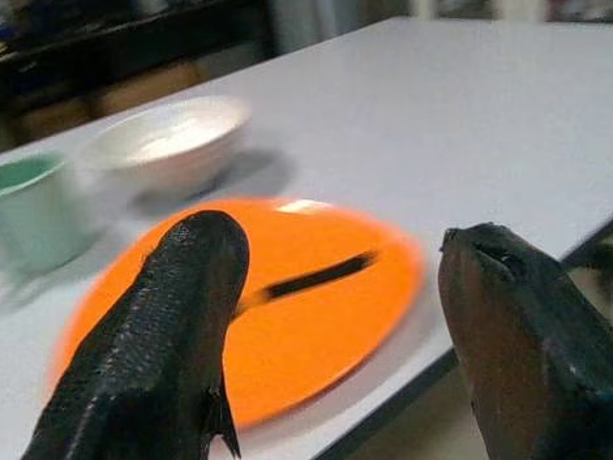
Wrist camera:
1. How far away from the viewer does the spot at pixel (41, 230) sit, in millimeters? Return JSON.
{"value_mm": 417}
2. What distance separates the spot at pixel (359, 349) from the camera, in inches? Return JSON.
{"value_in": 12}
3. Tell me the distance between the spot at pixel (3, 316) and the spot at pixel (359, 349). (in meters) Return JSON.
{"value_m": 0.27}
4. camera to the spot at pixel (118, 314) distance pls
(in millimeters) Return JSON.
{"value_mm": 67}
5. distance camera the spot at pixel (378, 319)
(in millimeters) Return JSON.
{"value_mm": 319}
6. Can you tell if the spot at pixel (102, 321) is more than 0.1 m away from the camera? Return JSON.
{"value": false}
